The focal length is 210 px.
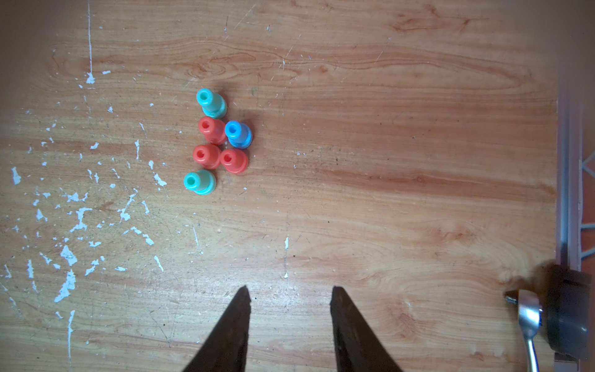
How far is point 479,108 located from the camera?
236 millimetres

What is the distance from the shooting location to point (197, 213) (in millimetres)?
241

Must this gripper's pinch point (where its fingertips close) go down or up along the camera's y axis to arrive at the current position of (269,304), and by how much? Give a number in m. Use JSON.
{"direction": "down", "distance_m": 0.078}

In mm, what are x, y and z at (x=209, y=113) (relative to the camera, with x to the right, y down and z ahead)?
(-91, -70, 230)

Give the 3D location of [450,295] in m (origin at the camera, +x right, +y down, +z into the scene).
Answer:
(0.175, 0.117, 0.229)

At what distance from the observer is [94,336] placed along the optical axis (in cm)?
23.9

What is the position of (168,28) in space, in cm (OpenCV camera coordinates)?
(-14.8, -17.2, 25.1)

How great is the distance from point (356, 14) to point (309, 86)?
0.097 meters

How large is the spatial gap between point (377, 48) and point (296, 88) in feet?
0.343

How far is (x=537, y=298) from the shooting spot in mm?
207

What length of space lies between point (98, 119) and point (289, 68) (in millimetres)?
235

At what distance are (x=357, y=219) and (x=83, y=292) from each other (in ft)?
1.069

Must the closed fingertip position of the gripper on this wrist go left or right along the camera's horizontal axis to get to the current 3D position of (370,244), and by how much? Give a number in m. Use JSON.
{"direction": "right", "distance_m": 0.088}

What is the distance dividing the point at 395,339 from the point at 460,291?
8.6cm

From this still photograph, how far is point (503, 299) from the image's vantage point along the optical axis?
227mm

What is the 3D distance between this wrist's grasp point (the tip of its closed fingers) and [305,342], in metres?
0.179

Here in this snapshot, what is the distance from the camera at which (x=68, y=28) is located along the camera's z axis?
25.5cm

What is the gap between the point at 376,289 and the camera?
0.232m

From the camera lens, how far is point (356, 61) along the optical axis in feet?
0.795

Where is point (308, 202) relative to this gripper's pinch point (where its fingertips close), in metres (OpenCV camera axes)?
(0.019, -0.029, 0.142)

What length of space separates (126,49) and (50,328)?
1.045ft

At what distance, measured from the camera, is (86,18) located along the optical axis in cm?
25.4
